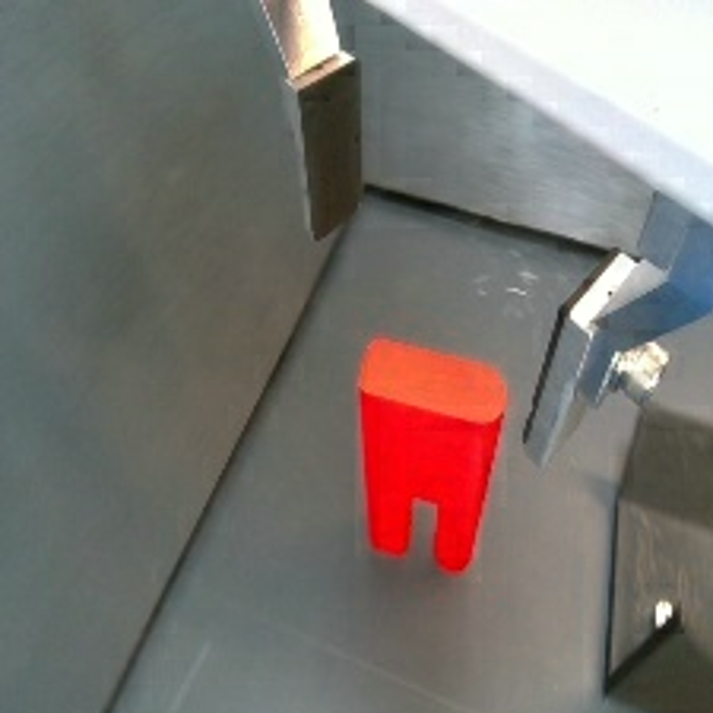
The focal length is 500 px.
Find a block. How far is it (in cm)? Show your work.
Position in the image: (423, 454)
Edges: (363, 443), (492, 472)
Size in the image = sqrt((492 - 363)^2 + (472 - 443)^2) = 132 px
True size ≈ 5.2 cm
Depth = focal length * true size / size in the image = 500 * 5.2 / 132 = 19.7 cm
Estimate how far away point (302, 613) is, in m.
0.244
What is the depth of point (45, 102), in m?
0.230
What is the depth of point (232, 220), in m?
0.295
